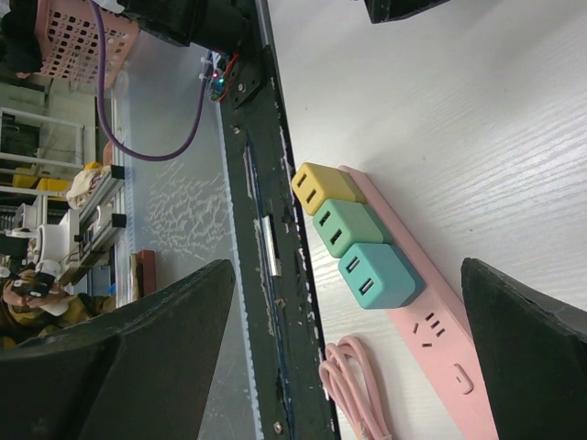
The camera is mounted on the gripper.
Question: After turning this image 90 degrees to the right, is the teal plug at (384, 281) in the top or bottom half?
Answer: bottom

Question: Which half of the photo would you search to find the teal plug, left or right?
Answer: right

